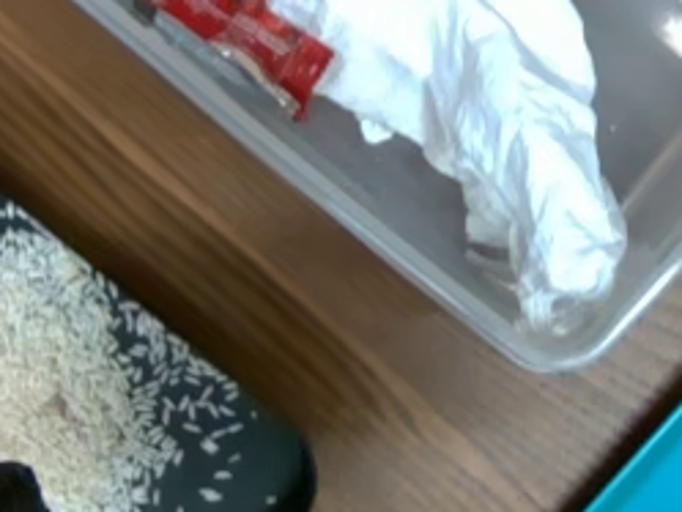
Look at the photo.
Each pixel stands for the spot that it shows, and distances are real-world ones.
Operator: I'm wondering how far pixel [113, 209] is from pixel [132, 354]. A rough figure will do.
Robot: Approximately 6 centimetres
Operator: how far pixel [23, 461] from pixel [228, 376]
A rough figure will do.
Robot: Approximately 9 centimetres
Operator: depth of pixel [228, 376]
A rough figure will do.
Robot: Approximately 37 centimetres
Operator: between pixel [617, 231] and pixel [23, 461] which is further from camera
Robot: Pixel [23, 461]
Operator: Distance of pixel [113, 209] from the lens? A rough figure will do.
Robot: Approximately 38 centimetres
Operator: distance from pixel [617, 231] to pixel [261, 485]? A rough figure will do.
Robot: Approximately 18 centimetres
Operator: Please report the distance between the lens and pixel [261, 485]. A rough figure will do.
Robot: Approximately 37 centimetres
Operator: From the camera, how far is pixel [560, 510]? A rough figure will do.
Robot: Approximately 36 centimetres
